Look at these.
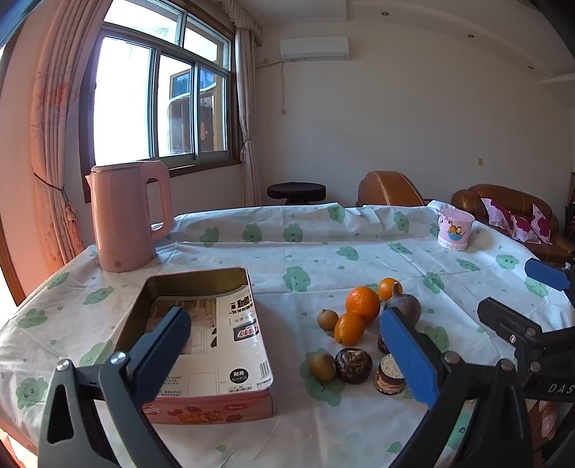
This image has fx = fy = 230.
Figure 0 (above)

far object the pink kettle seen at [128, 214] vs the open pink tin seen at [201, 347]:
the pink kettle
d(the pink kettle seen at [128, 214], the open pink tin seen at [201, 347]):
31.0 cm
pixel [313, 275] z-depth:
37.4 cm
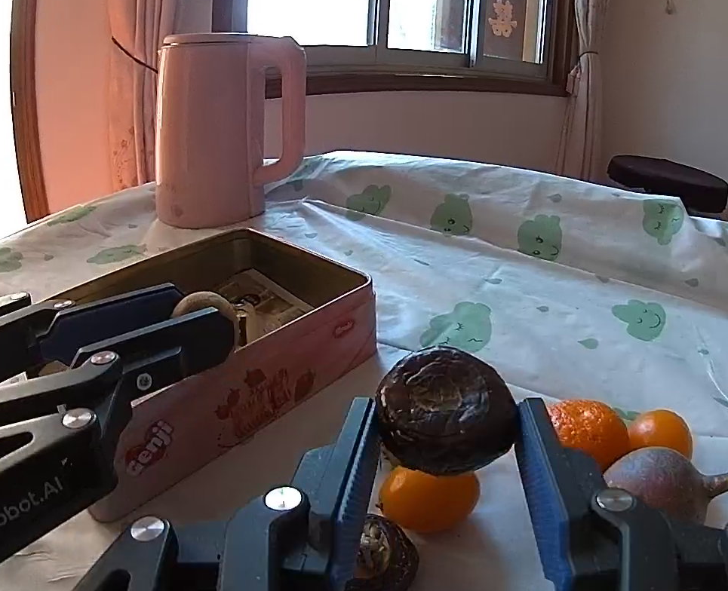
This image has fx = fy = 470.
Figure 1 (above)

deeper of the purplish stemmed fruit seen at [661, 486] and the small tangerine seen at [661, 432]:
the small tangerine
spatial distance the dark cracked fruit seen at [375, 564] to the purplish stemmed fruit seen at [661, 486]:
10.3 cm
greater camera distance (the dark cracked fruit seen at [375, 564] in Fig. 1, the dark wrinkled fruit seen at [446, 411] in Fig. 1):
the dark cracked fruit
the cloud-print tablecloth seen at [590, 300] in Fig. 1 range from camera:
33.7 cm
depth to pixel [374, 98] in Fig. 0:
213.6 cm
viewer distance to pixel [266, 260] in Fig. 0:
42.4 cm
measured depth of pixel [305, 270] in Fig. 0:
39.2 cm
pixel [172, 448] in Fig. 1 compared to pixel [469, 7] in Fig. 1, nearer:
pixel [172, 448] in Fig. 1
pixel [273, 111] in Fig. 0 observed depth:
243.3 cm
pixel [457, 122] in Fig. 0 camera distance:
194.7 cm
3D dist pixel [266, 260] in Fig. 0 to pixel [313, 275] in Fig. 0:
9.8 cm
